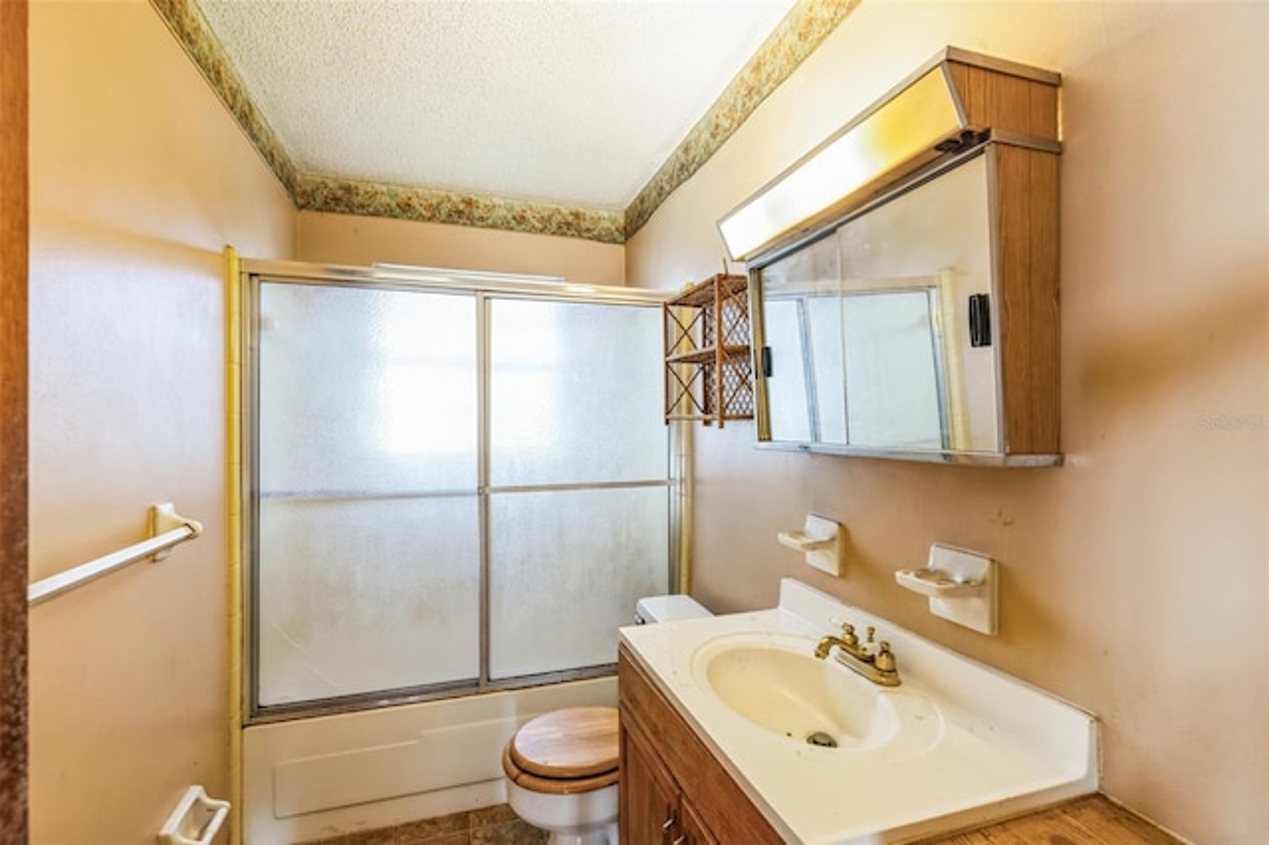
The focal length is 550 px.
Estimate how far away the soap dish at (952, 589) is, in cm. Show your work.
Endpoints: (894, 573), (997, 613)
Physical span ≈ 19.2 cm
Span in pixels = √((997 − 894)² + (613 − 573)²) = 110 px
Distance = focal length × physical span ÷ span in pixels = 550 × 19.2 ÷ 110 = 96.0 cm
